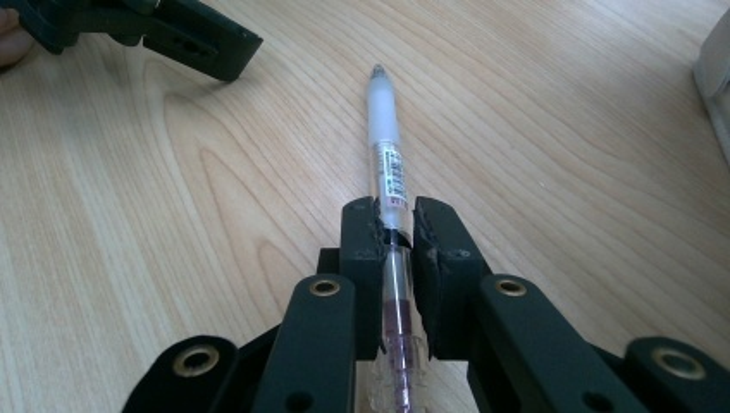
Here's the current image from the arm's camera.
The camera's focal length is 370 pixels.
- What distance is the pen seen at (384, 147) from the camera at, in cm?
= 12.6
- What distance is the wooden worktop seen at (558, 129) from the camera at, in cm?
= 15.1
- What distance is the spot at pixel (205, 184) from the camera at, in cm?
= 13.8
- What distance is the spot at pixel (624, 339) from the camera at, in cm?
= 10.9
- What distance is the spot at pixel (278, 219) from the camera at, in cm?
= 13.0
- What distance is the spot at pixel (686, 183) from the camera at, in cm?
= 13.7
